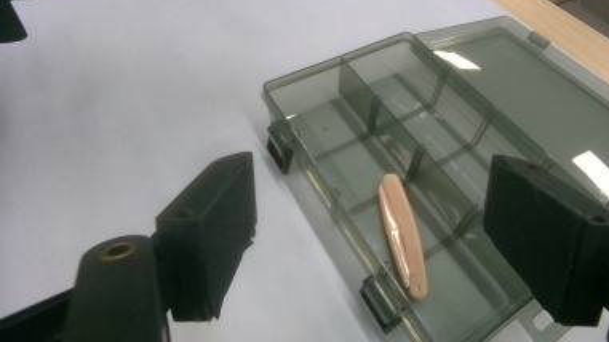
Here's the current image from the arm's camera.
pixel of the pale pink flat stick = [400, 235]
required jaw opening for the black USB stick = Not in the image.
